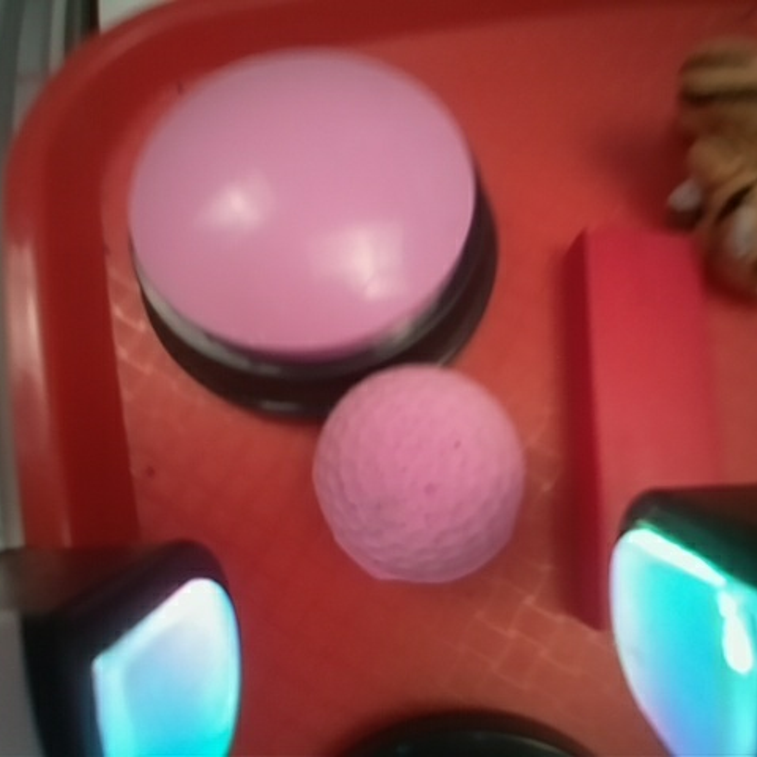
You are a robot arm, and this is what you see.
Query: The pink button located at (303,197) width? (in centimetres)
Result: 6.6
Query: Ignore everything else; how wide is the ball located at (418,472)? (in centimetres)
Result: 3.7
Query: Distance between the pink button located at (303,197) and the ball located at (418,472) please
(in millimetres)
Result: 55
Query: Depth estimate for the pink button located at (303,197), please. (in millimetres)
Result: 97
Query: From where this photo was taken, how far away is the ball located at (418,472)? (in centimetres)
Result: 8.5
